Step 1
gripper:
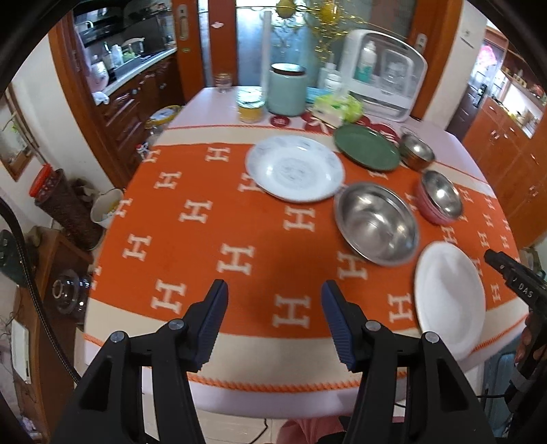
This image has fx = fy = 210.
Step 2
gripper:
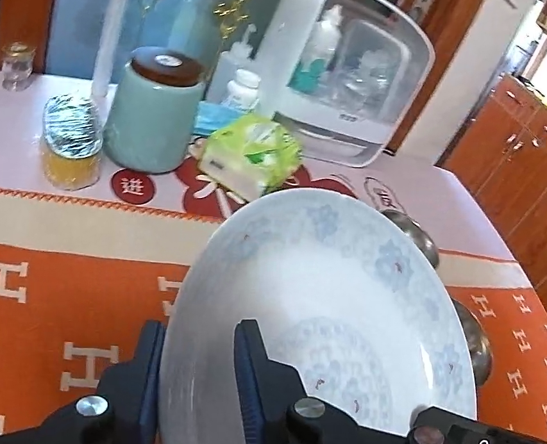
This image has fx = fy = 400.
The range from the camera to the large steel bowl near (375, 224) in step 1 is thirty-four centimetres.
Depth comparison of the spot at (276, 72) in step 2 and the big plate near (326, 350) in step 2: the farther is the spot at (276, 72) in step 2.
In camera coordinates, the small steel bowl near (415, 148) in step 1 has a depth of forty-three centimetres.
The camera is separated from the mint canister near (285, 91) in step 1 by forty-four centimetres.
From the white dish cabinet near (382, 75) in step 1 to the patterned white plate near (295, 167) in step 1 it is forty-eight centimetres.
